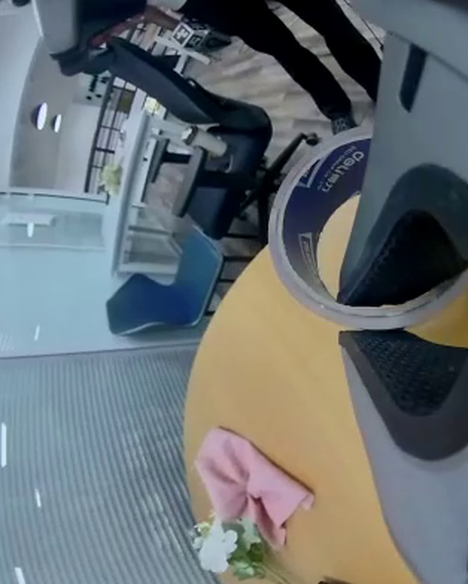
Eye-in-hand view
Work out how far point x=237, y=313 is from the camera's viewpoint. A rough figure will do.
32 cm or so.
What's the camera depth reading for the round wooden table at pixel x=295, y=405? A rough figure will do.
The depth is 23 cm.
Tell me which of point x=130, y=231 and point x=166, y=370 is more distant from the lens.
It's point x=130, y=231.
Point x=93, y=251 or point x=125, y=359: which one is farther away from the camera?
Point x=93, y=251 lies farther out.
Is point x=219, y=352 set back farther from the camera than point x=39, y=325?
nope
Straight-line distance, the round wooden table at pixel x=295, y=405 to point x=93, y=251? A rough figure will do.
About 182 cm, straight-line.
